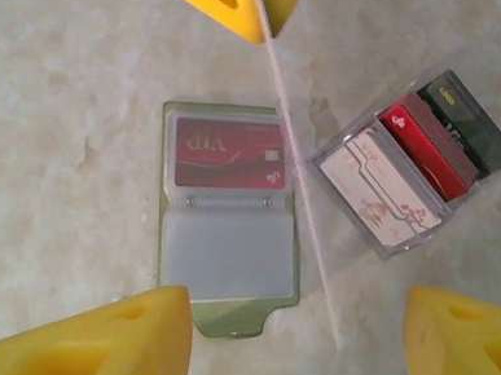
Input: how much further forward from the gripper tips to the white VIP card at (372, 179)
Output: Approx. 0.272 metres.
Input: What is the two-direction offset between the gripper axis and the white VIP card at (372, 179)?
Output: You'd move 0.060 metres right and 0.143 metres down.
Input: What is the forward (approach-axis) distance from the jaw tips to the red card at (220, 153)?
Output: Around 0.276 metres to go.
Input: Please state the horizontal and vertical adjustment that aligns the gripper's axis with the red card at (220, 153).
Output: Shift 0.058 metres left and 0.122 metres down.
